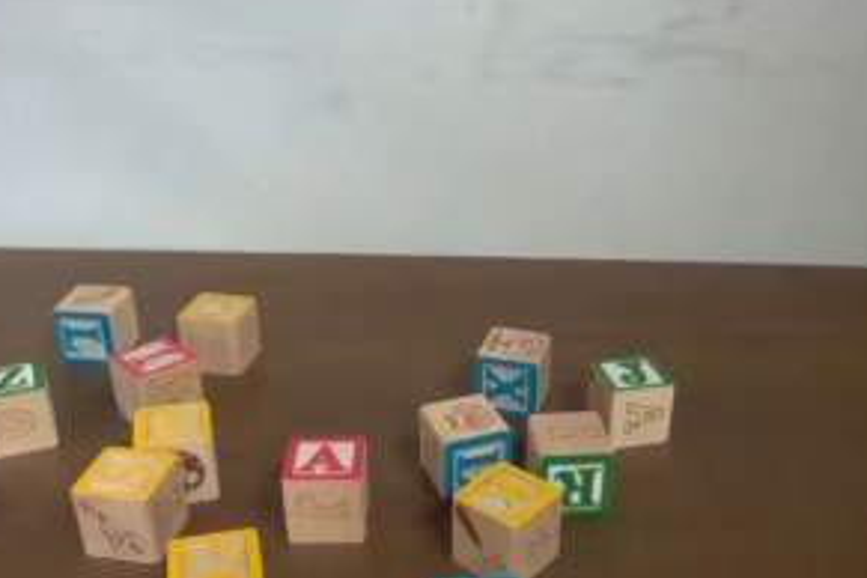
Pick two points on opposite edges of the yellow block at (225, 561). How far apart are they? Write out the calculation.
Physical span ≈ 3.0 cm
Edges: (167, 570), (259, 557)
Span in pixels = √((259 − 167)² + (570 − 557)²) = 93 px
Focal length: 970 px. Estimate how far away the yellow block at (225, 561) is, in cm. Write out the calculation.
Distance = focal length × physical span / span in pixels = 970 × 3.0 / 93 = 31.3 cm
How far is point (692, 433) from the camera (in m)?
0.455
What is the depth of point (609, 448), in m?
0.388
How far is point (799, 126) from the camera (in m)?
0.593
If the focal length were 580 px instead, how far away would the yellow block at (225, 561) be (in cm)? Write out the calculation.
Distance = focal length × physical span / span in pixels = 580 × 3.0 / 93 = 18.7 cm
